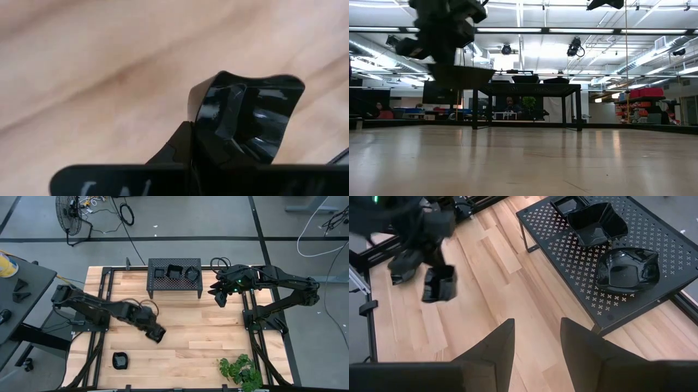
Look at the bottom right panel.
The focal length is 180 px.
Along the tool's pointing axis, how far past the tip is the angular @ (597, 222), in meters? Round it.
approximately 0.29m
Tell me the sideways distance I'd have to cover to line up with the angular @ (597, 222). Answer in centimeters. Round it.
right 14cm
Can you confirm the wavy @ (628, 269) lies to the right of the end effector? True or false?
true
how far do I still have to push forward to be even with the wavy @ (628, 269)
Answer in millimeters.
approximately 200mm
